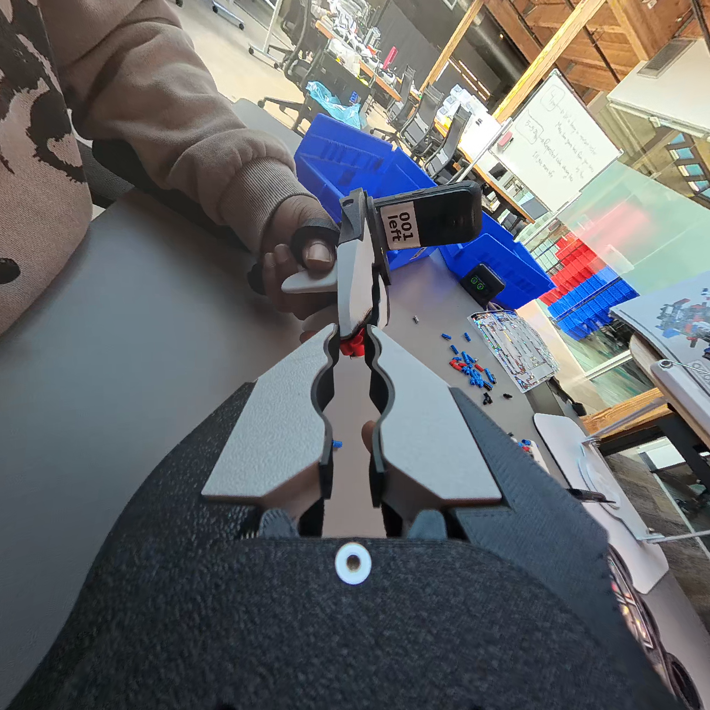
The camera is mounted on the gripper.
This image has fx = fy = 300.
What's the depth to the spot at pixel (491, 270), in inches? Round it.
The camera is 25 inches from the spot at pixel (491, 270).
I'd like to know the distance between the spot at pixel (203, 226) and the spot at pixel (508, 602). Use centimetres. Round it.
33 centimetres
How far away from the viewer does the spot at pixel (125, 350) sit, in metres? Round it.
Depth: 0.19 metres.
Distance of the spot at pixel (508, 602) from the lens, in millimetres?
I'd estimate 45 millimetres.
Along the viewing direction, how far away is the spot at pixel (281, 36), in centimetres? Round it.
It's about 400 centimetres away.
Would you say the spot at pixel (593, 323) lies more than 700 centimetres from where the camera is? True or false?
false
